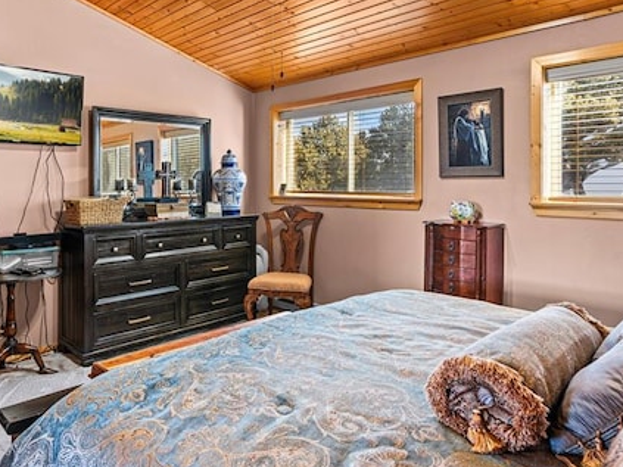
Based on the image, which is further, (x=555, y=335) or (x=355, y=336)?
(x=355, y=336)

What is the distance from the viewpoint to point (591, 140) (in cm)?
330

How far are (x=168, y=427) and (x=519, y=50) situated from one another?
3.41 m

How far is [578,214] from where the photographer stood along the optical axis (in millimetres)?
3312

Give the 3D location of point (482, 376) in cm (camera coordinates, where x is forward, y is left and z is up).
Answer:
(114, -39, -32)

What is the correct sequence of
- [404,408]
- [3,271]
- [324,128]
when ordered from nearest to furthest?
1. [404,408]
2. [3,271]
3. [324,128]

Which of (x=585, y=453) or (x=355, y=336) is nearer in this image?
(x=585, y=453)

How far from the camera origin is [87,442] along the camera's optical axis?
3.74 feet

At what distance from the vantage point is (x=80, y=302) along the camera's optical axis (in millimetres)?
3460

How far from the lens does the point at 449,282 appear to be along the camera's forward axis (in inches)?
137

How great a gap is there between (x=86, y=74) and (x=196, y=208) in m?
1.52

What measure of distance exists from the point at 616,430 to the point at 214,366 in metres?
1.03

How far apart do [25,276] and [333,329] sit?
2335mm

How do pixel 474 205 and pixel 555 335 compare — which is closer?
pixel 555 335

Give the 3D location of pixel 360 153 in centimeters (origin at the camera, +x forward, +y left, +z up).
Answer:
(455, -45, 76)

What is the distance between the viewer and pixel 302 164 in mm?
5014

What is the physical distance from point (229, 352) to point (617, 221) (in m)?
2.74

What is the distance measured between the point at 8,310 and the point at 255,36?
2890mm

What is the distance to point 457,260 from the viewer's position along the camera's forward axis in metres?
3.47

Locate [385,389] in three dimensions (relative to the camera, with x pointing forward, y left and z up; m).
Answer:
(1.37, -0.20, -0.43)

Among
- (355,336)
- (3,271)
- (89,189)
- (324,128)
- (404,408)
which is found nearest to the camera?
(404,408)

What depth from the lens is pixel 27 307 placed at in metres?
3.63

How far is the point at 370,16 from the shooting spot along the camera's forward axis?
11.5 ft
